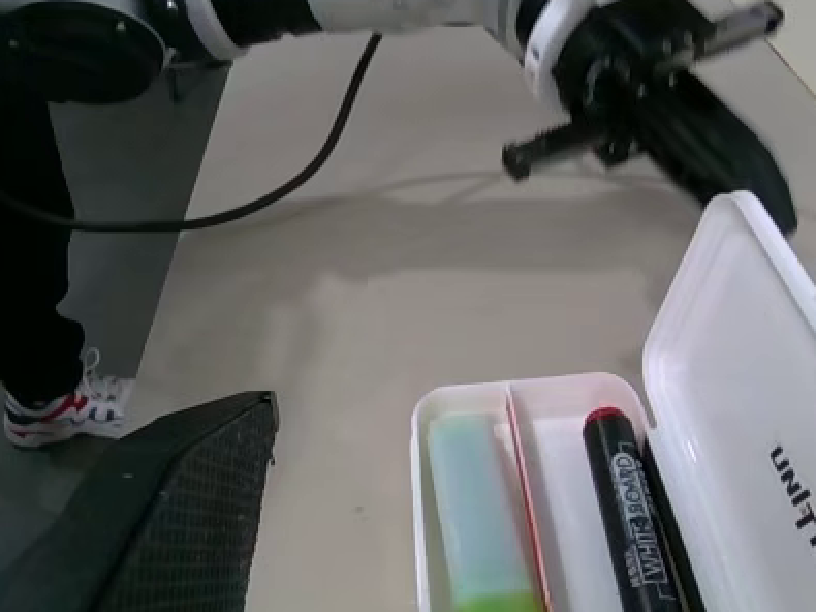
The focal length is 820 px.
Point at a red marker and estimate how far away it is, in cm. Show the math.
Position in the image: (649, 594)
Edge pixels: (621, 598), (673, 585)
Span in pixels = √((673 − 621)² + (598 − 585)²) = 54 px
Physical span ≈ 1.7 cm
Distance from the camera = focal length × physical span / span in pixels = 820 × 1.7 / 54 = 25.8 cm
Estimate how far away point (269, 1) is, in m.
0.32
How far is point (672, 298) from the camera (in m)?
0.30
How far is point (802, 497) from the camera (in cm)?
22.5
